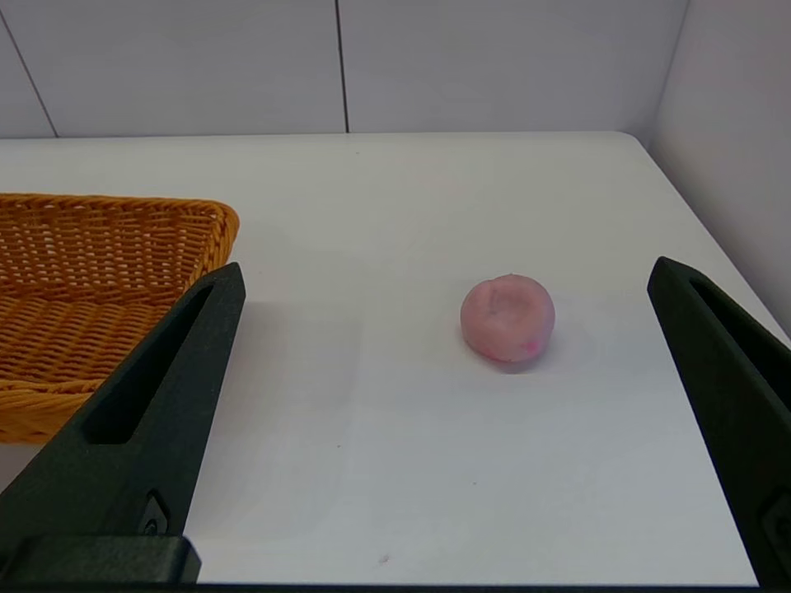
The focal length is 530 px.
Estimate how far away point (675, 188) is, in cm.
57.7
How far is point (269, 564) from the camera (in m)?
0.247
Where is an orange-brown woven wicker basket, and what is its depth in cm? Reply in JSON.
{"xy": [27, 282], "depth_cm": 40.6}
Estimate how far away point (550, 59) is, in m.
0.586
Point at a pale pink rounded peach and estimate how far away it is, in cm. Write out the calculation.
Position in the image: (507, 307)
Edge pixels: (461, 318), (554, 318)
Apparent size = 554 - 461 = 93 px
Actual size ≈ 5.8 cm
Depth = focal length · actual size / apparent size = 530 · 5.8 / 93 = 33.1 cm
